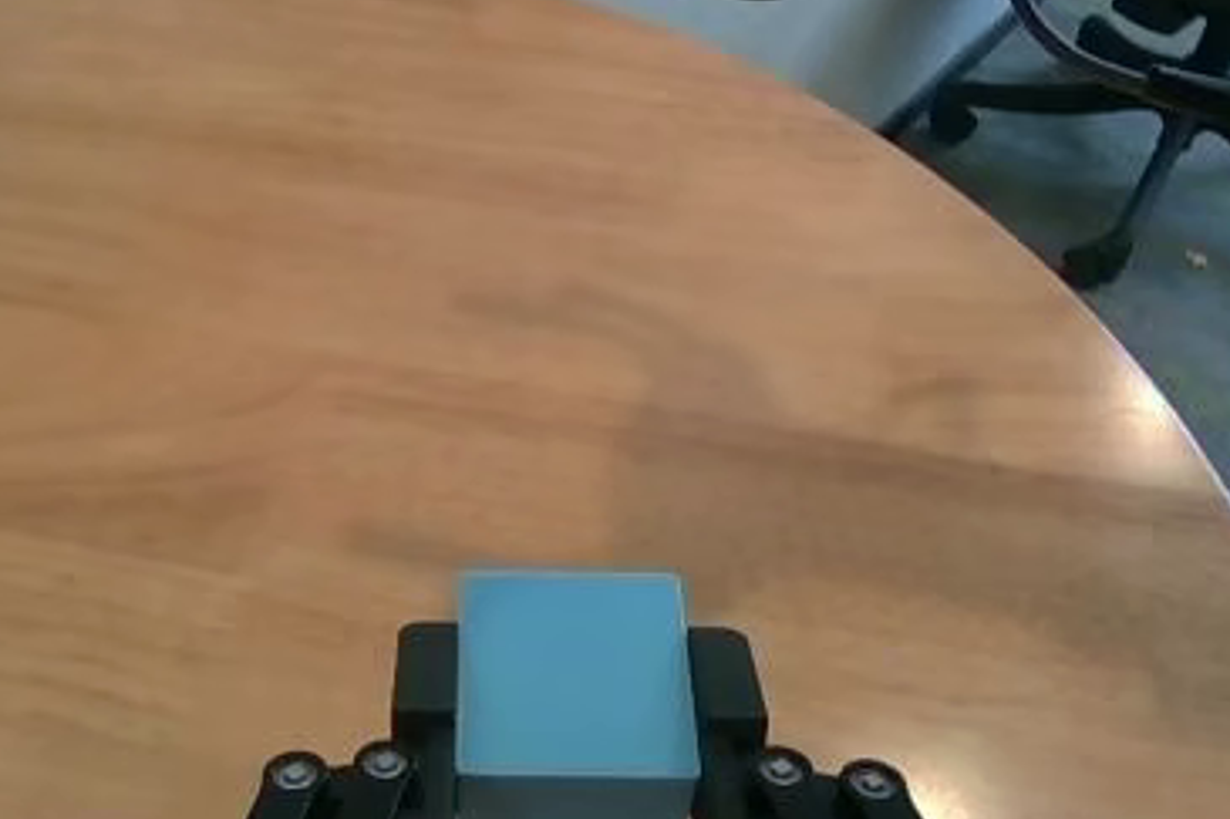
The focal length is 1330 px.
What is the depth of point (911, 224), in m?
0.41
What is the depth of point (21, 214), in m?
0.39
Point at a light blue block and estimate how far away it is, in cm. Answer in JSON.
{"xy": [577, 760], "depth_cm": 15.9}
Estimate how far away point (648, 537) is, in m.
0.31
